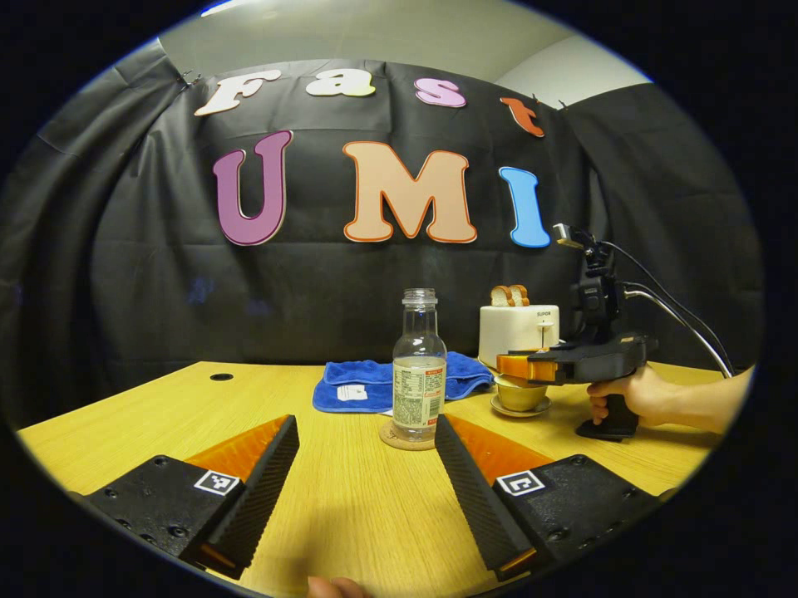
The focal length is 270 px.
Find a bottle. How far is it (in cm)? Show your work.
Location: (418, 370)
Opposite edges: (392, 365), (446, 373)
Apparent span = sqrt((446 - 392)^2 + (373 - 365)^2) = 55 px
Physical span ≈ 5.8 cm
Distance = focal length * physical span / apparent span = 270 * 5.8 / 55 = 28.5 cm
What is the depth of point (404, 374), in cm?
26.6
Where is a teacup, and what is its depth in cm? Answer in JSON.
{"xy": [520, 395], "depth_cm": 28.6}
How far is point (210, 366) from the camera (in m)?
0.574
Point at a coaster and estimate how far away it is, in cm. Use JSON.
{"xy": [406, 438], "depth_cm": 27.0}
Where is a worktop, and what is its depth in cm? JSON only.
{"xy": [352, 498], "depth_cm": 16.8}
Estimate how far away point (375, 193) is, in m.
0.589
